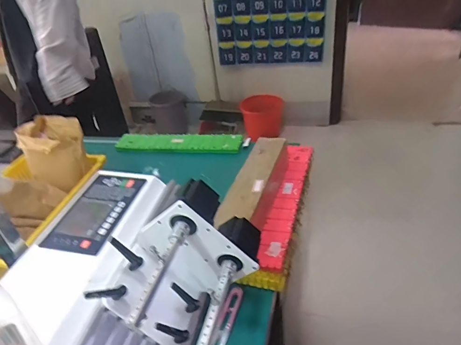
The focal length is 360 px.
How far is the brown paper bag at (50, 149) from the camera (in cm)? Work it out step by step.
Edge pixels: (61, 116), (61, 189)
Actual span ≈ 15.2 cm
Span in the image = 189 - 116 = 73 px
Distance from the camera = focal length · actual span / span in the image = 360 · 15.2 / 73 = 75.0 cm
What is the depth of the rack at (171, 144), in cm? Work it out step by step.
Edge pixels: (117, 142), (241, 144)
Actual span ≈ 33.6 cm
Span in the image = √((241 - 117)² + (144 - 142)²) = 124 px
Distance from the camera = focal length · actual span / span in the image = 360 · 33.6 / 124 = 97.5 cm
